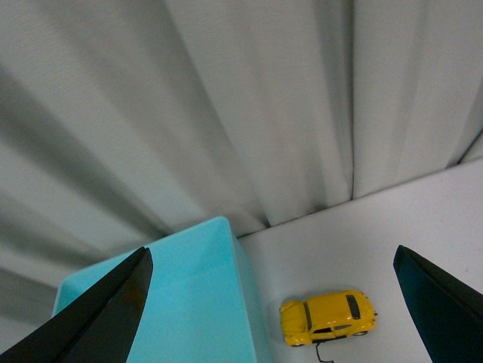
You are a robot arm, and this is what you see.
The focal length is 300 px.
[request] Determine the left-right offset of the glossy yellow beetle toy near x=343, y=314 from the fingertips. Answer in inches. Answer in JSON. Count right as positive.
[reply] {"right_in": 3.9}
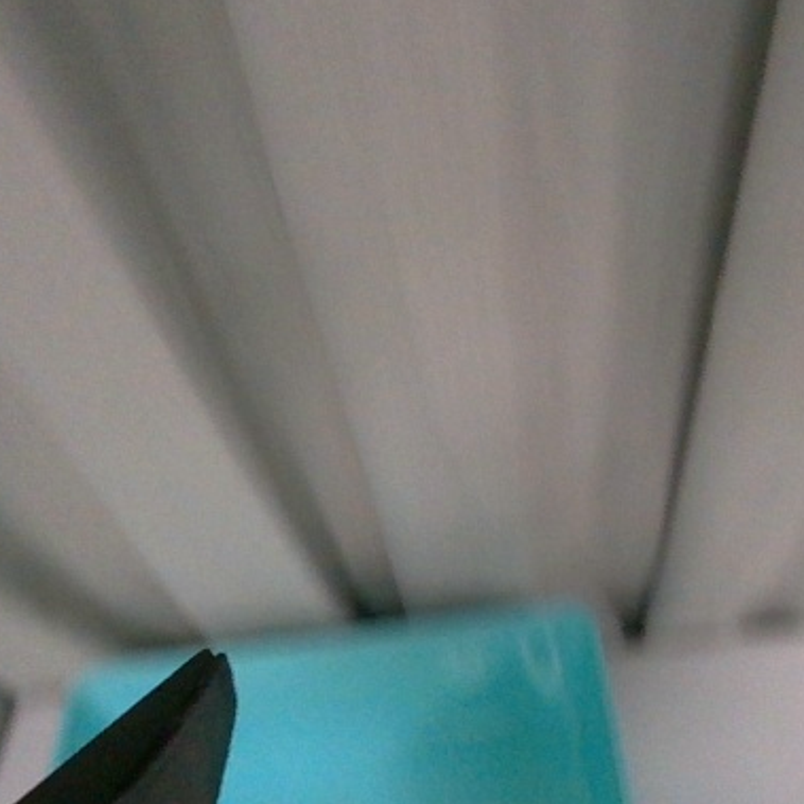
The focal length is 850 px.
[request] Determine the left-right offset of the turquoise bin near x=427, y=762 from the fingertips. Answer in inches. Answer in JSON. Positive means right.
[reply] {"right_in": -1.3}
